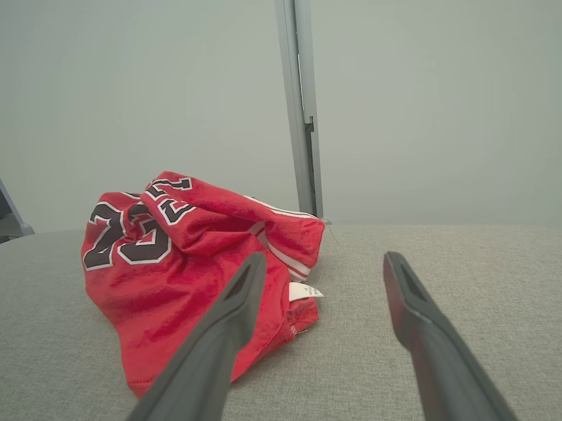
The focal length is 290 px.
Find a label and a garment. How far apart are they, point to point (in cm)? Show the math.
Label: at (299, 291), depth ≈ 26.1 cm
Garment: at (171, 235), depth ≈ 24.3 cm
Gap in the image plane ≈ 11.8 cm
Depth gap = 26.1 − 24.3 = 1.8 cm
Straight-line distance = √(gap in the image plane² + depth gap²) = √(11.8² + 1.8²) = 11.9 cm
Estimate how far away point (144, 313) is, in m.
0.24
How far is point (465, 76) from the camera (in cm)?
59.2
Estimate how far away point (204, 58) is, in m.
0.66
